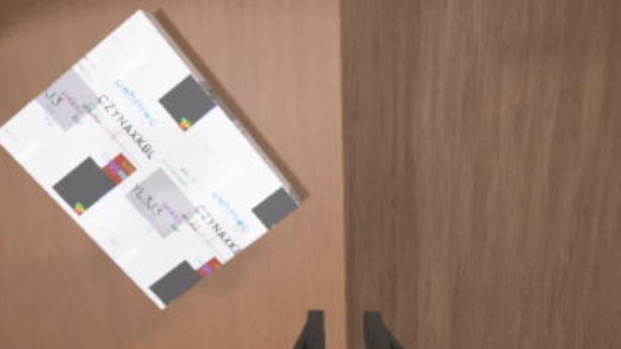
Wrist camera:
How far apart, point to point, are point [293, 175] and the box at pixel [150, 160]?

5.8 inches

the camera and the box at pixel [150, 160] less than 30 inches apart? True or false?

True

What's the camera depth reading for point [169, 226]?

16.6 inches

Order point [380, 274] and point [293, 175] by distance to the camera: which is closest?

Point [293, 175]

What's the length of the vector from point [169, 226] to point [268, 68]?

7.6 inches

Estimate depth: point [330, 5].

16.1 inches

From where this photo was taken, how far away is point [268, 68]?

16.6 inches

